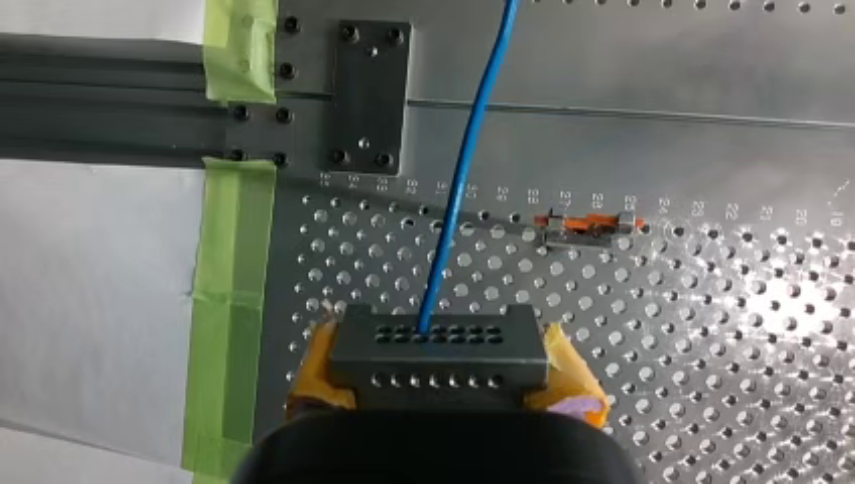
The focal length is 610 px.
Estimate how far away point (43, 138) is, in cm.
44.9
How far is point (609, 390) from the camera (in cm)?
38.5
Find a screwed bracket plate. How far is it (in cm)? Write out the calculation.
Position in the image: (372, 47)
Edge pixels: (336, 93), (406, 100)
Size in the image = √((406 - 336)² + (100 - 93)²) = 70 px
Actual size ≈ 4.8 cm
Distance = focal length × actual size / size in the image = 610 × 4.8 / 70 = 41.8 cm
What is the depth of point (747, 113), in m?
0.373
